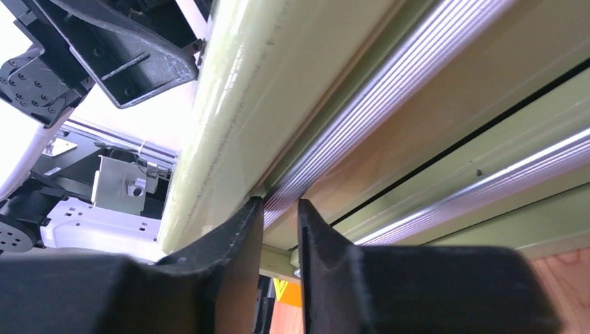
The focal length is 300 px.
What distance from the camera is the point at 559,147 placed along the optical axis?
0.292 ft

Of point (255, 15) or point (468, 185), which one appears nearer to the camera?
point (255, 15)

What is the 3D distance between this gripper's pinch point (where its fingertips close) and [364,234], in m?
0.050

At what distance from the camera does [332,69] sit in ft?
0.234

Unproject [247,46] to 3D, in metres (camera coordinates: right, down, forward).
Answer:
(-0.010, -0.028, 0.070)

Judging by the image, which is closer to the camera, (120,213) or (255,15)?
(255,15)

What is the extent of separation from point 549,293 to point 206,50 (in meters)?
0.183

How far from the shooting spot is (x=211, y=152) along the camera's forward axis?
0.102m

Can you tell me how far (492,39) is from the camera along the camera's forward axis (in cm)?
8.0

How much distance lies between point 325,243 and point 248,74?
5.0cm

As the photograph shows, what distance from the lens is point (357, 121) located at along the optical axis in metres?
0.088

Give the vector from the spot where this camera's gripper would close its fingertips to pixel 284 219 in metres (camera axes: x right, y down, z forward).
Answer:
(0.002, 0.011, 0.010)

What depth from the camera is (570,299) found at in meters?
0.133

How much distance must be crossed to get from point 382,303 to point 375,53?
59 mm

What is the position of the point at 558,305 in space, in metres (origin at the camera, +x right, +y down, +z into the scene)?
(0.123, 0.065, 0.136)

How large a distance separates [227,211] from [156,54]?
11.6 cm

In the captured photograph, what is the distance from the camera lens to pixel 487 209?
5.24 inches

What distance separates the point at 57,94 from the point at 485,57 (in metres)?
0.364

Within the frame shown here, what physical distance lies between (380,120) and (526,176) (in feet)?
0.187

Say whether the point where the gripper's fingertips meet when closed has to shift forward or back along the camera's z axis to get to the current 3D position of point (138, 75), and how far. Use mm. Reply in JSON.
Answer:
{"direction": "forward", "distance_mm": 55}

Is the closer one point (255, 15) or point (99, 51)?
point (255, 15)

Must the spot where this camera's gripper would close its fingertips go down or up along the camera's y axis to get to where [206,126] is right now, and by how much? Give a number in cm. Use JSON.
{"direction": "up", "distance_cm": 3.0}

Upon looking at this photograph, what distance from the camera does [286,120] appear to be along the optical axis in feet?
0.281

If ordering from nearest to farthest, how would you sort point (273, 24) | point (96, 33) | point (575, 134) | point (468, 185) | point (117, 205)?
1. point (273, 24)
2. point (575, 134)
3. point (468, 185)
4. point (96, 33)
5. point (117, 205)

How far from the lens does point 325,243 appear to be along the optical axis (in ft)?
0.275

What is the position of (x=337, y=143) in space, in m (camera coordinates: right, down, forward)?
(0.015, -0.007, 0.096)

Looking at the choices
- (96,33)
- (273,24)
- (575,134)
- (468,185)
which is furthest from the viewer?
(96,33)
